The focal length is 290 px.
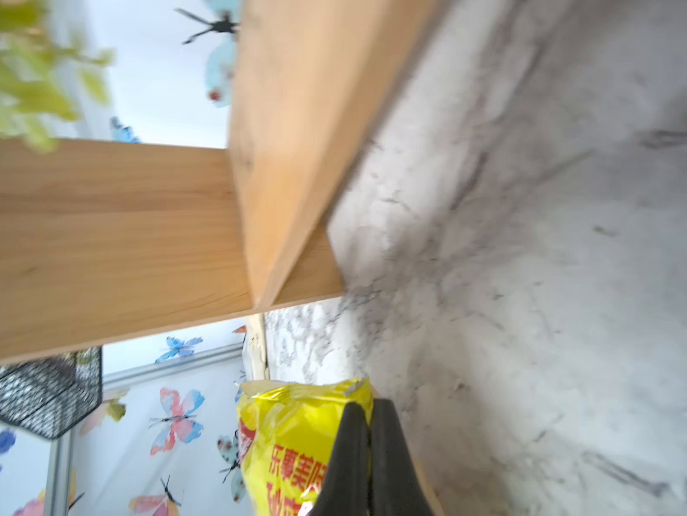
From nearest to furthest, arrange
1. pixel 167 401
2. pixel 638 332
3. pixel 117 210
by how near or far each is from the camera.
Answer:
pixel 638 332 → pixel 117 210 → pixel 167 401

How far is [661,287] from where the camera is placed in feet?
0.263

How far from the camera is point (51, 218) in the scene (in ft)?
0.675

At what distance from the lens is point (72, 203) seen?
21.4cm

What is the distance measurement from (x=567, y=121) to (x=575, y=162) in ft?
0.046

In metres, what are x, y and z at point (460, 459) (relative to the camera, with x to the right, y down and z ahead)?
(0.065, 0.103, 0.156)

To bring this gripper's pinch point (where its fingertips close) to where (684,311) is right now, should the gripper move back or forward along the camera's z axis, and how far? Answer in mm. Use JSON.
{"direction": "back", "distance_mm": 19}

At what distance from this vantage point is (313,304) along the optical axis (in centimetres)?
32.4

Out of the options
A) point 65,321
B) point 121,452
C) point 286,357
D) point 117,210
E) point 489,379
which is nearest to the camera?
point 489,379

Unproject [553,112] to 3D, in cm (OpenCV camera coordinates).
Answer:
(7.7, -5.0, 10.1)

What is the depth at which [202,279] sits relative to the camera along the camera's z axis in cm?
22.2

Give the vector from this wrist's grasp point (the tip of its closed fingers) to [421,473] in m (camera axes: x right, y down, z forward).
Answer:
(0.044, 0.079, 0.088)

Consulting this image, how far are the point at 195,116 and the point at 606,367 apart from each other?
387mm

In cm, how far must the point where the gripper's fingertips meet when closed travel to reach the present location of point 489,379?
7.6

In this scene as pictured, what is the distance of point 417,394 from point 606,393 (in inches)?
4.16

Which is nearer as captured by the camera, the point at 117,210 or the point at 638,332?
the point at 638,332

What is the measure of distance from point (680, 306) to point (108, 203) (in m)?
0.309

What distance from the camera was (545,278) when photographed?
0.357ft

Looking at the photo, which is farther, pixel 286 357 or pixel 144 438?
pixel 144 438

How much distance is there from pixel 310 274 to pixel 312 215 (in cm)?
12.3

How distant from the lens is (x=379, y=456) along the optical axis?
7.0cm

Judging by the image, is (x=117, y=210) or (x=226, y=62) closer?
(x=117, y=210)

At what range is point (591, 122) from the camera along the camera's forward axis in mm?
92

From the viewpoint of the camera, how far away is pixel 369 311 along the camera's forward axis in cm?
22.3

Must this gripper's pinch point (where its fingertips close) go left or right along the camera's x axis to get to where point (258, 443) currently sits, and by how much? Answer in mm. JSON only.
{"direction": "left", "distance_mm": 48}

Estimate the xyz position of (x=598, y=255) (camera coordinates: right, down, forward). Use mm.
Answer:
(87, -1, 93)

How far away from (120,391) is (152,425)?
116mm
